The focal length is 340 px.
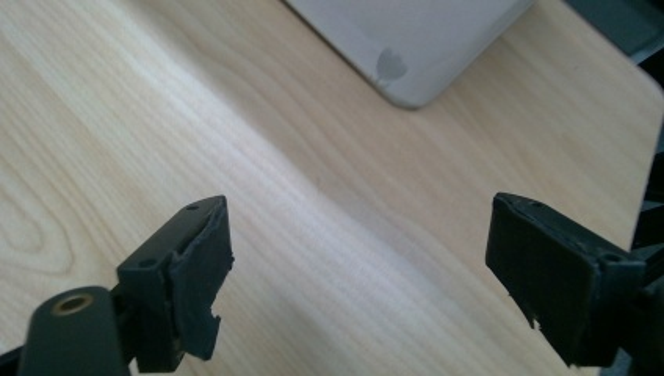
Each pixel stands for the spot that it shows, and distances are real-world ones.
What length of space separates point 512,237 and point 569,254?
0.70 inches

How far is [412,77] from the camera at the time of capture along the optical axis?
0.194 metres

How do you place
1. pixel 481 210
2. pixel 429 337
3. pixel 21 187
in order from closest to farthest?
pixel 21 187, pixel 429 337, pixel 481 210

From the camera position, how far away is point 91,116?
0.151 meters

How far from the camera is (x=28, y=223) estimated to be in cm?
12.8

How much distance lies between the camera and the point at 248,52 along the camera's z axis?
194 millimetres

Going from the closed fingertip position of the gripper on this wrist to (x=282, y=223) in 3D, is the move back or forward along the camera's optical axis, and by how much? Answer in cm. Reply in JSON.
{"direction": "forward", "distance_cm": 4.8}

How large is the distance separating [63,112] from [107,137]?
0.84 inches

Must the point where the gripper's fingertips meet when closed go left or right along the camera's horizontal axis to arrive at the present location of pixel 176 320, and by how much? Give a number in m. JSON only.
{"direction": "left", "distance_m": 0.038}

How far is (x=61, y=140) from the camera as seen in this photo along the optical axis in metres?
0.143

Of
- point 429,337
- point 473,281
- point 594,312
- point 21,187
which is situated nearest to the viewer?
point 594,312

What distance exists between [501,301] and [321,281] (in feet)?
0.336

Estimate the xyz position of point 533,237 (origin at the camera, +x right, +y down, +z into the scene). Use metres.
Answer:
(0.046, 0.011, 0.077)

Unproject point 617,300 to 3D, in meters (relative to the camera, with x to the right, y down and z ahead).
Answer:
(0.052, 0.020, 0.061)

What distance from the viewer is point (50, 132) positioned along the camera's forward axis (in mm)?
143

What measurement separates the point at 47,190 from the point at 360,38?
16.8 cm

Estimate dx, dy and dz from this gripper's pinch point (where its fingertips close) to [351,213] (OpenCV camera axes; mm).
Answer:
(1, 7, 62)

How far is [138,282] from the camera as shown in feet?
0.200

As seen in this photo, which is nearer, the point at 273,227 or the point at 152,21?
the point at 273,227

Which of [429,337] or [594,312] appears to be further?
[429,337]

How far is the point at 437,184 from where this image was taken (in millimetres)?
201

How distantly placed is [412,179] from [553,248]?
5.01 inches

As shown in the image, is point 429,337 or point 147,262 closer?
point 147,262

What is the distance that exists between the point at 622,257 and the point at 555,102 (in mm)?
268

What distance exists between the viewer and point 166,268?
0.064 m

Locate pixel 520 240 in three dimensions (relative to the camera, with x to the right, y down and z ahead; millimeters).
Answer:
(45, 13, 81)

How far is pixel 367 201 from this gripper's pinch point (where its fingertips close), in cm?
6.9
